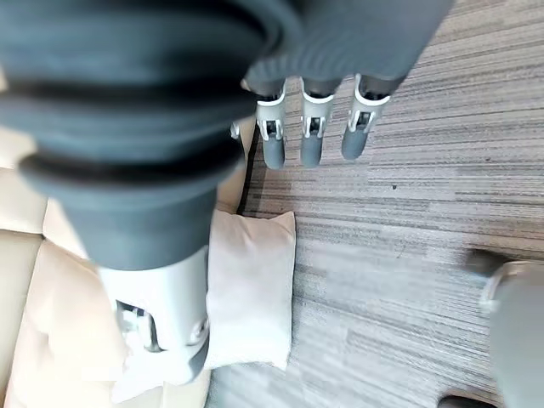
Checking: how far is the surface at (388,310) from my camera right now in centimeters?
Roughly 58.5 centimeters
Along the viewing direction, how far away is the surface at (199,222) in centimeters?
Roughly 7.1 centimeters
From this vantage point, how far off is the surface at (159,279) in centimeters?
Roughly 7.6 centimeters
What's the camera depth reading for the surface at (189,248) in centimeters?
Roughly 7.3 centimeters
